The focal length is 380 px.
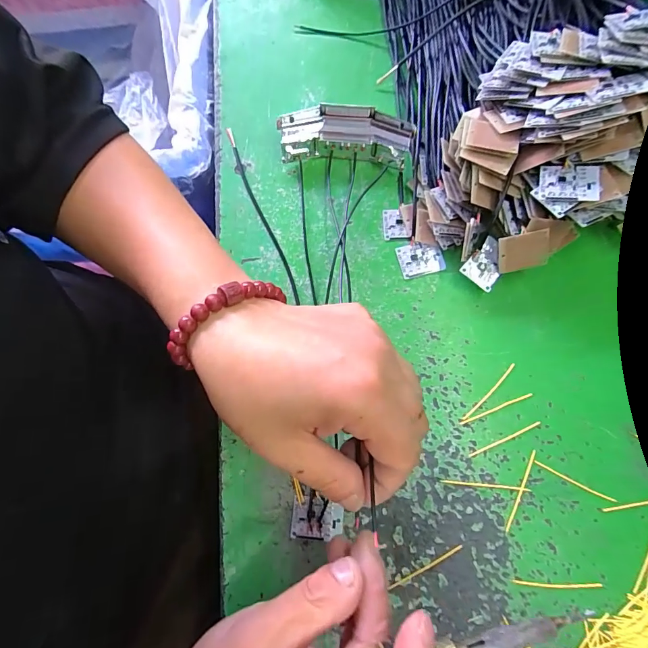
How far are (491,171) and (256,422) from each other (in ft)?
0.697

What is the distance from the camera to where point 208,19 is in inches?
14.13

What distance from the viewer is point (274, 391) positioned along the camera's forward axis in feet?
0.516

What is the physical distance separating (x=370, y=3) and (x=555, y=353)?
0.335 m

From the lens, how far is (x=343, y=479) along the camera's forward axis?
0.173m

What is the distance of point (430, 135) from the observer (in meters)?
0.298

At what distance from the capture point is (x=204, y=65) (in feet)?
1.157

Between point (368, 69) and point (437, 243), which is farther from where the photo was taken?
point (368, 69)

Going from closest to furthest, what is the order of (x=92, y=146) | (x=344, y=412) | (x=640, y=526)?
1. (x=344, y=412)
2. (x=92, y=146)
3. (x=640, y=526)

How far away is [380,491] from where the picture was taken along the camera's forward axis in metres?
0.175

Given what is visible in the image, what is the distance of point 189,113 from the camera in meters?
0.336

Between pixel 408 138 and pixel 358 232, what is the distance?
0.254 feet

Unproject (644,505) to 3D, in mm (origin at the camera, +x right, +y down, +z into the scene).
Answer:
(203, 115, 244)

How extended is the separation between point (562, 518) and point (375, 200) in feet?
0.821

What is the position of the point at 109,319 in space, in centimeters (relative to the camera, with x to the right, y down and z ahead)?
(-17.9, -0.4, 32.1)

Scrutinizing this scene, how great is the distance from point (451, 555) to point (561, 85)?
296 millimetres

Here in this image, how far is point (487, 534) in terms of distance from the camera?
242 millimetres

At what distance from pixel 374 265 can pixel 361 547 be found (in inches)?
7.19

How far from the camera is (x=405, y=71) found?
0.312 metres

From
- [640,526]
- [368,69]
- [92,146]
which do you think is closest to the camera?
[92,146]

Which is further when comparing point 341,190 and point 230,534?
point 341,190

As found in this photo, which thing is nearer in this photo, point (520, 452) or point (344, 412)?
point (344, 412)

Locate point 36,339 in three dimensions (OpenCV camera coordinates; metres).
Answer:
(-0.144, 0.008, 0.193)
